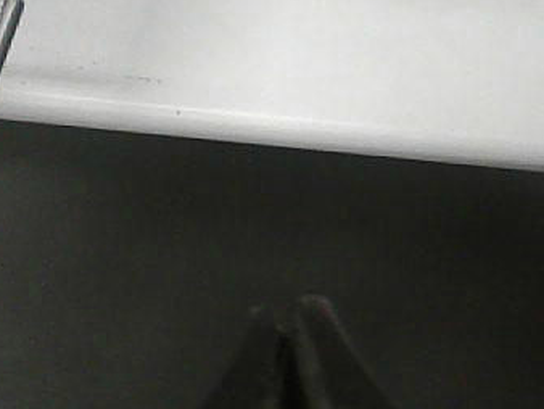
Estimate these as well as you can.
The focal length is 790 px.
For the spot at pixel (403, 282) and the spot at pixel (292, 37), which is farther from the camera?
the spot at pixel (403, 282)
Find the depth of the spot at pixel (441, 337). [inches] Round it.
43 in
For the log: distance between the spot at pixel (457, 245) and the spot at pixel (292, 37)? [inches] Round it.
30 in
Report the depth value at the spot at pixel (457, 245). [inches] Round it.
45 in
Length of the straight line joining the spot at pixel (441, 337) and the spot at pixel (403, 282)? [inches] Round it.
4 in
